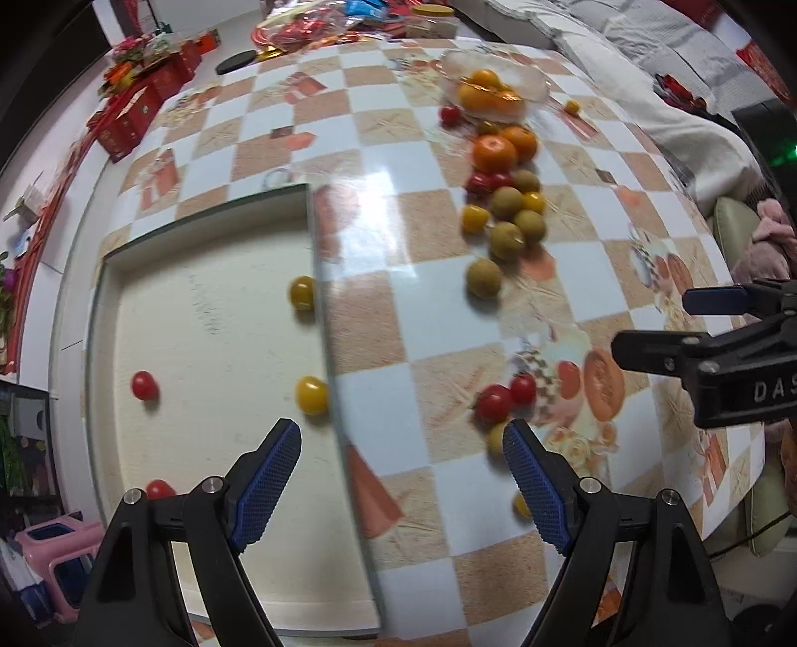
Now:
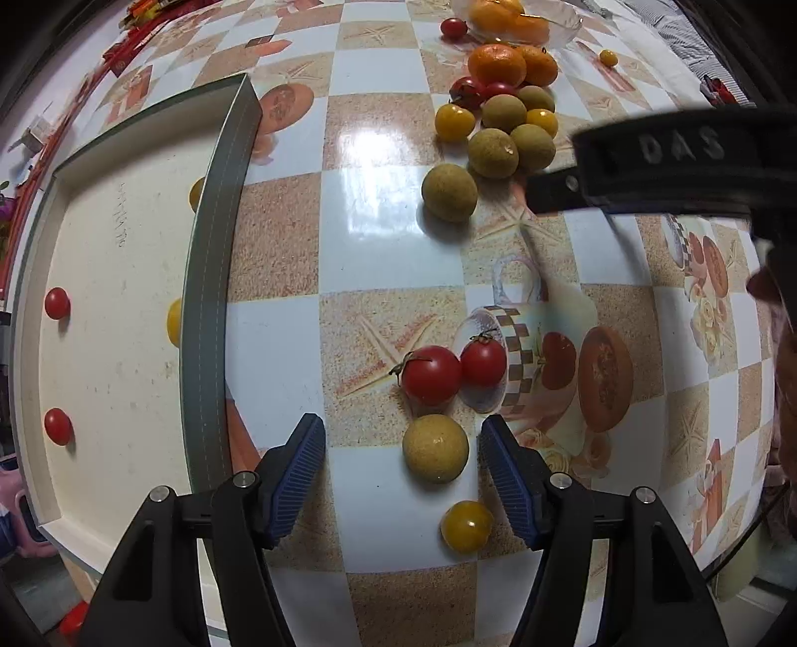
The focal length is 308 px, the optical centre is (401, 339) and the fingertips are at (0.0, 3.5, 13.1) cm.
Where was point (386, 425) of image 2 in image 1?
[468, 442]
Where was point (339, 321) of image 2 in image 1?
[426, 378]
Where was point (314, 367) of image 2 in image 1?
[413, 412]
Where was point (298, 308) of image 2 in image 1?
[394, 373]
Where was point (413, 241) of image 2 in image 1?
[464, 316]
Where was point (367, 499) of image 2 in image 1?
[463, 495]
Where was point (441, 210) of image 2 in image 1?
[481, 293]
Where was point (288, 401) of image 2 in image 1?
[397, 439]
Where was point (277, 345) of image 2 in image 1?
[384, 401]
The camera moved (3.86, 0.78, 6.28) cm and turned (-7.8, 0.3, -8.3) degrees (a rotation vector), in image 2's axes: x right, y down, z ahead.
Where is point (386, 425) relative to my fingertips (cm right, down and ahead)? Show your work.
Match in image 1: (468, 442)
Lens distortion: small
With the camera's turn undone = (468, 442) rotated by (7.8, -0.3, 8.3) degrees = (452, 405)
Shift in x = 452 − 386 = 66 px
Pixels from centre = 452 − 401 = 51 px
Depth = (focal length × move right − pixels from centre × move ahead) ÷ shift = (308 × 3.86 − 51 × 6.28) ÷ 66 = (1188.88 − 320.28) ÷ 66 = 868.6 ÷ 66 = 13.2 cm
Right of the camera = (x − centre x) × depth ÷ focal length = (386 − 401) × 13.2 ÷ 308 = -0.6 cm
Down from the camera = (y − centre y) × depth ÷ focal length = (425 − 339) × 13.2 ÷ 308 = 3.7 cm
From the fingertips = (right, down, depth) − fingertips = (-0.6, 3.7, 13.2) − (0.0, 3.5, 13.1) = (-0.6, 0.2, 0.1) cm
Is that point where the fingertips would close? yes
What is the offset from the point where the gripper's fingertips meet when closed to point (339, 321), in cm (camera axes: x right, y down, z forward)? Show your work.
Match in image 1: (426, 378)
Lens distortion: small
With the camera's turn undone = (426, 378) rotated by (7.8, -0.3, 8.3) degrees = (421, 339)
Shift in x = 421 − 339 = 82 px
Pixels from centre = 421 − 401 = 20 px
Depth = (focal length × move right − pixels from centre × move ahead) ÷ shift = (308 × 3.86 − 20 × 6.28) ÷ 82 = (1188.88 − 125.6) ÷ 82 = 1063.28 ÷ 82 = 13.0 cm
Right of the camera = (x − centre x) × depth ÷ focal length = (339 − 401) × 13.0 ÷ 308 = -2.6 cm
Down from the camera = (y − centre y) × depth ÷ focal length = (321 − 339) × 13.0 ÷ 308 = -0.8 cm
From the fingertips = (right, down, depth) − fingertips = (-2.6, -0.8, 13.0) − (0.0, 3.5, 13.1) = (-2.6, -4.3, -0.1) cm
Is that point where the fingertips would close? no
